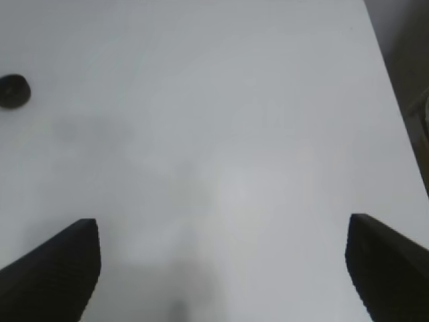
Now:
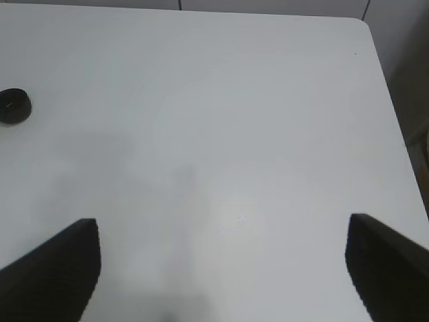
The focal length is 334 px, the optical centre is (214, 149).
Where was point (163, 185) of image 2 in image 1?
[161, 167]
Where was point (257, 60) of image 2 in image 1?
[255, 42]
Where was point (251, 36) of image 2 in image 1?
[249, 18]
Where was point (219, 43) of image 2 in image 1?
[216, 26]
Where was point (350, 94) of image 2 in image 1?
[348, 75]
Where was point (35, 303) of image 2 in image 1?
on the gripper
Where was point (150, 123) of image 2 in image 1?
[148, 106]
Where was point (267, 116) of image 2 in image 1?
[264, 98]
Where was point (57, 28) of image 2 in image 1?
[53, 13]
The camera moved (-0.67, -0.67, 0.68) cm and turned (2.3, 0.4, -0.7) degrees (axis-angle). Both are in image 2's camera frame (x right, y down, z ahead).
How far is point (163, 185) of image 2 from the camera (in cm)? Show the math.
Same point in image 1: (161, 167)
Lens distortion: small
Without the rotation = (161, 167) rotated by (-2.3, -0.4, 0.7) degrees = (158, 180)
Shift in x = 158 - 163 = -5 px, too small to triangulate
Depth: about 45.3 cm
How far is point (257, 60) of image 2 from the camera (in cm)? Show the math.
Same point in image 1: (255, 42)
Lens distortion: small
Without the rotation = (255, 42) rotated by (-2.3, -0.4, 0.7) degrees = (253, 57)
Shift in x = 253 - 257 = -4 px, too small to triangulate
Depth: about 63.3 cm
